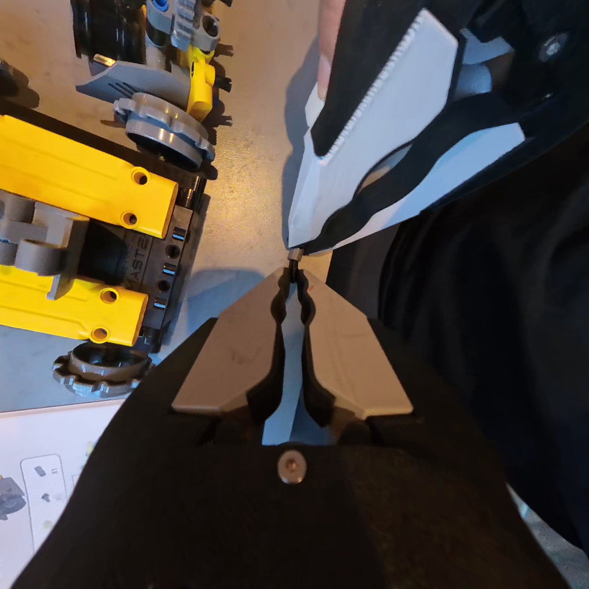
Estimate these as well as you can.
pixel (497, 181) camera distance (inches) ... 8.1
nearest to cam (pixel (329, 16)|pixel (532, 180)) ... pixel (329, 16)
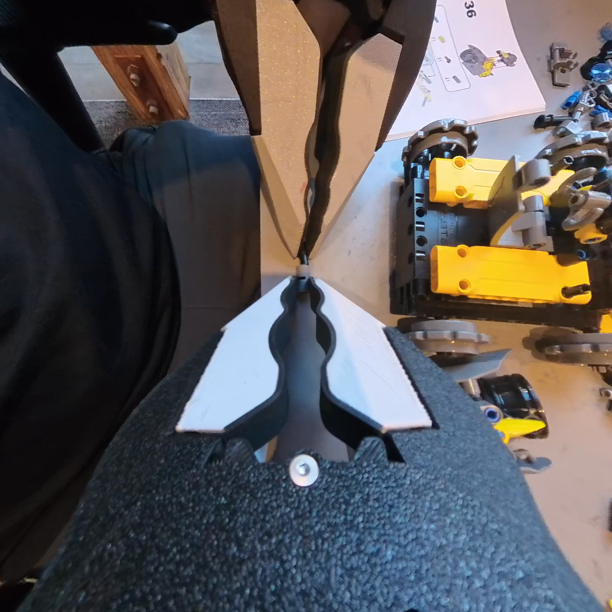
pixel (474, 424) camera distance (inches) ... 2.5
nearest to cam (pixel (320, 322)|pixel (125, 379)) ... pixel (320, 322)
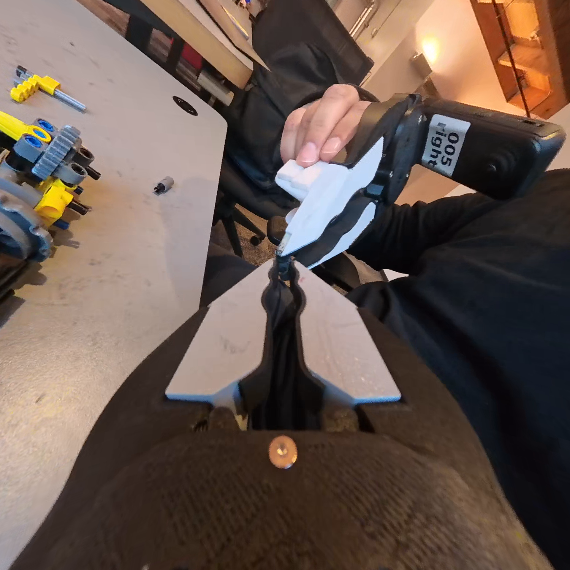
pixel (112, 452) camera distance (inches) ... 2.1
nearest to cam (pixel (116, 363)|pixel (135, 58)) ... pixel (116, 363)
